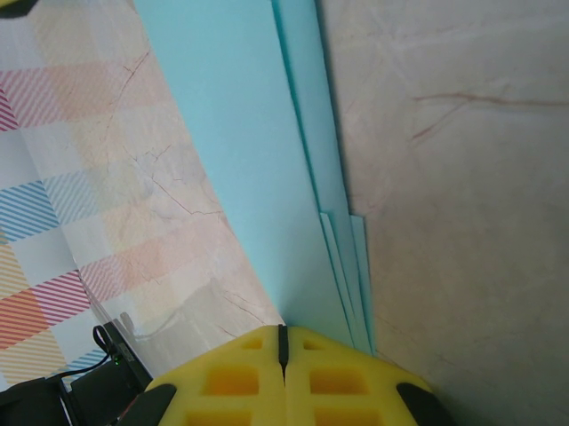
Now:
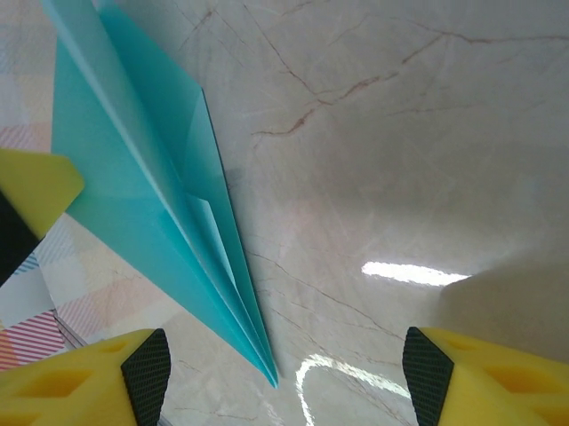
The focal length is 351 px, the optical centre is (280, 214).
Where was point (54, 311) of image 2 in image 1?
[78, 272]
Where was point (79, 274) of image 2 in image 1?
[94, 249]
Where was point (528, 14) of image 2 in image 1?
out of view
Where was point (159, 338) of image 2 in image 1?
on the gripper
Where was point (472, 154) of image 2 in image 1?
out of view
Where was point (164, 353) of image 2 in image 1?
on the gripper
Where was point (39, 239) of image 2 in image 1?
moved
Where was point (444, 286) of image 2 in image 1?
out of view
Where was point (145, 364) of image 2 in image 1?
on the gripper
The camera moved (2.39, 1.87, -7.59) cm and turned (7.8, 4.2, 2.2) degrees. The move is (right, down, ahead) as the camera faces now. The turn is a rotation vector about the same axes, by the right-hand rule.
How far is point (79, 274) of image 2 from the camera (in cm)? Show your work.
Match in image 1: (94, 249)
Lens distortion: small
Corrected for the turn = (94, 249) rotated by (-7.8, -4.2, -2.2) degrees = (57, 309)
Parallax in y = 309 - 274 = 35 px
Pixels from centre = 309 - 214 = 95 px
Depth = (focal length * move down - pixels from centre * move ahead) / parallax = (351 * 1.87 - 95 * (-7.59)) / 35 = (656.37 - (-721.05)) / 35 = 1377.42 / 35 = 39.4 cm
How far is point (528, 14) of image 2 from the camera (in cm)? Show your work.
Match in image 1: out of view, so can't triangulate
Depth by eye: about 6.4 cm
